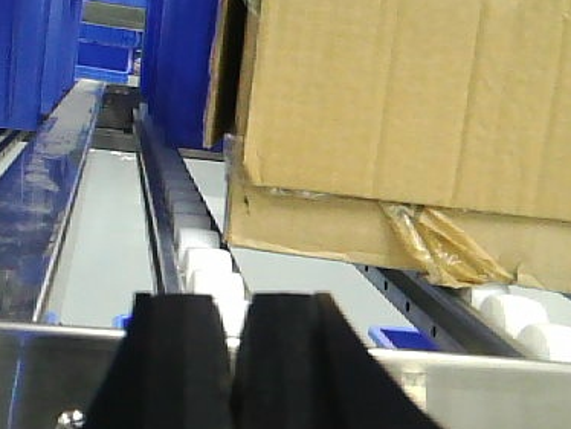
Given the spot at 538,390 and the spot at 492,266, the farther one from the lens is the spot at 492,266.
The cardboard box at 461,61 has a depth from the camera of 37.1cm.
The estimated depth of the spot at 545,333 from the camera is 35.0cm.
